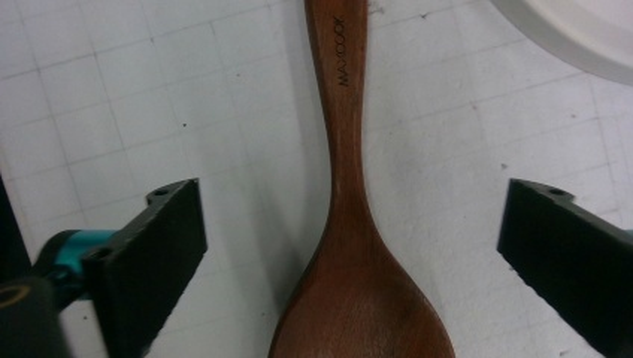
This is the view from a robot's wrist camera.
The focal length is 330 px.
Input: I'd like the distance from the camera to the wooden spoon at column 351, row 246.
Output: ~0.118 meters
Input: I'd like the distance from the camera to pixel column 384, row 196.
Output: ~0.133 meters
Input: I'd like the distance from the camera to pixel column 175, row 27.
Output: ~0.128 meters
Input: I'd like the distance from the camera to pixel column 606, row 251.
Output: ~0.064 meters
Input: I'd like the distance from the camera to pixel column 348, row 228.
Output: ~0.118 meters
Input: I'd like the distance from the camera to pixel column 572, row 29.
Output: ~0.121 meters
